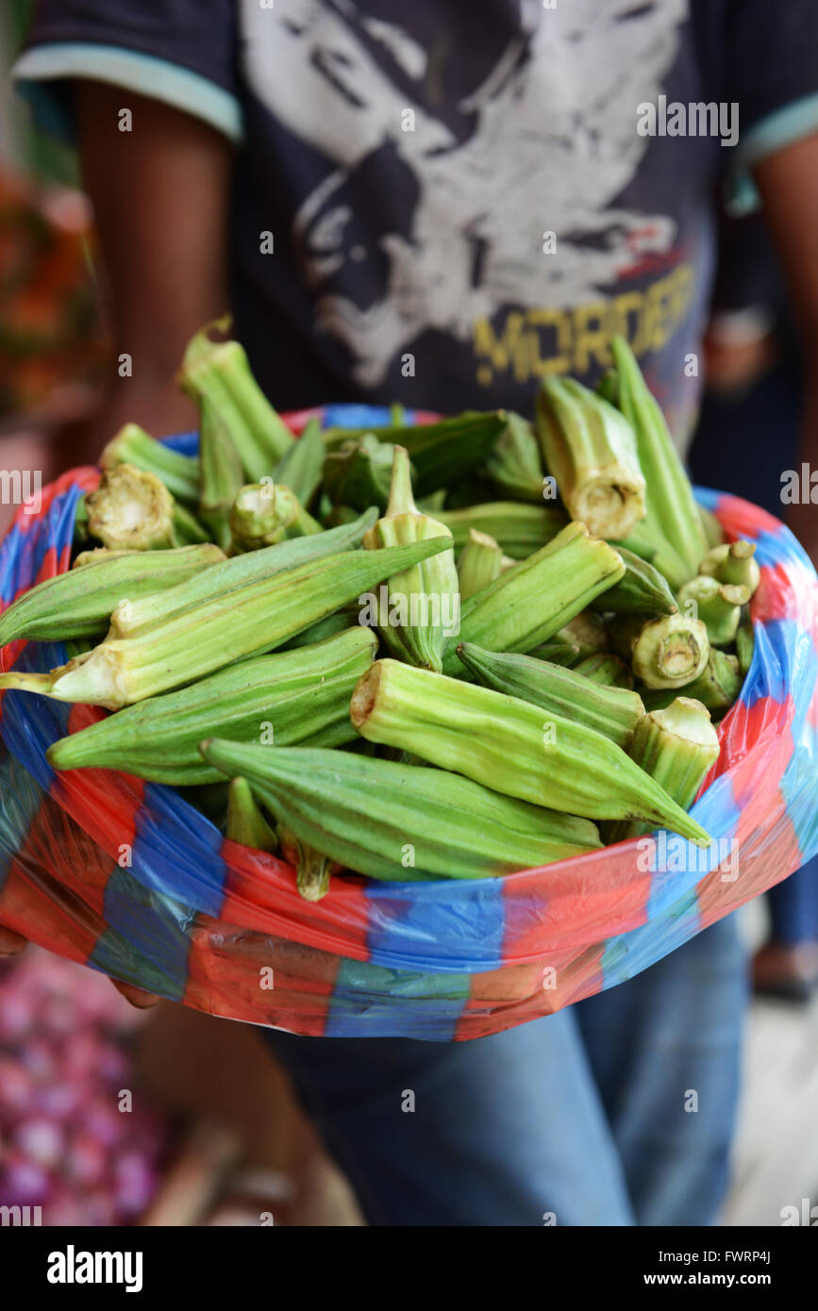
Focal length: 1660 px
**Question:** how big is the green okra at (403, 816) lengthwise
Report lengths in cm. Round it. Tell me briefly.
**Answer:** Probably 12 cm.

